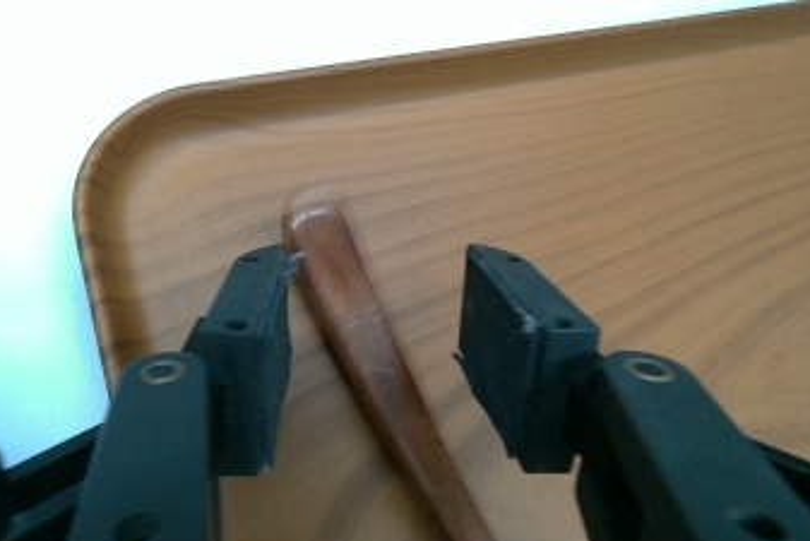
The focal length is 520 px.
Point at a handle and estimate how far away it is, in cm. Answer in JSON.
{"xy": [364, 335], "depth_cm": 11.8}
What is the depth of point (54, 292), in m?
0.118
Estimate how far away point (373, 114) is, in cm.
15.1
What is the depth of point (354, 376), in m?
0.117
